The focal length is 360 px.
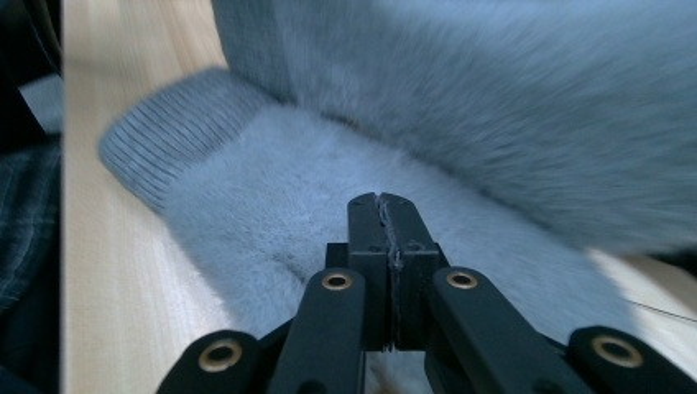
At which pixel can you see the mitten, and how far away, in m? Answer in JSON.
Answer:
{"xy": [272, 189], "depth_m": 0.176}

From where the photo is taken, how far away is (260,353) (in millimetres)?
56

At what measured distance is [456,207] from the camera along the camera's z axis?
0.546ft

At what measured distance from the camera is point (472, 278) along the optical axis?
0.069m

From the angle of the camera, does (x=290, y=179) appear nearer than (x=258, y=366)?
No

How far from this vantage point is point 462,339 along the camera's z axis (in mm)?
56

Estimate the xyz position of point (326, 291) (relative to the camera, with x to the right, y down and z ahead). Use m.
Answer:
(-0.004, 0.018, 0.066)

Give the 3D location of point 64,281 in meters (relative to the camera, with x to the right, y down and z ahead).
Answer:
(-0.132, 0.040, 0.166)

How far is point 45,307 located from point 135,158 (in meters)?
0.125

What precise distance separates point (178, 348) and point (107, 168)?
0.109 metres

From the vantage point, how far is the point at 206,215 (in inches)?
6.64

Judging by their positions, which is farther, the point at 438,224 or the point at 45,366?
the point at 45,366

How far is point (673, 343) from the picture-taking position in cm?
12.5

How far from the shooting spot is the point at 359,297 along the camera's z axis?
0.209ft

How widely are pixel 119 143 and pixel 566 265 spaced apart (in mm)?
219

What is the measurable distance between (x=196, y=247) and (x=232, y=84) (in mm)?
106

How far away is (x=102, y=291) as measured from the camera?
0.524 feet

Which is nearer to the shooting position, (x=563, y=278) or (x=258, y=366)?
(x=258, y=366)
